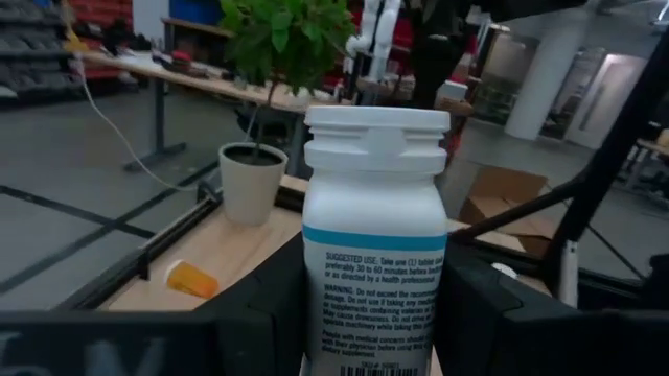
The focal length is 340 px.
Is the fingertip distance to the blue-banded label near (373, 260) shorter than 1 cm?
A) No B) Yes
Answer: A
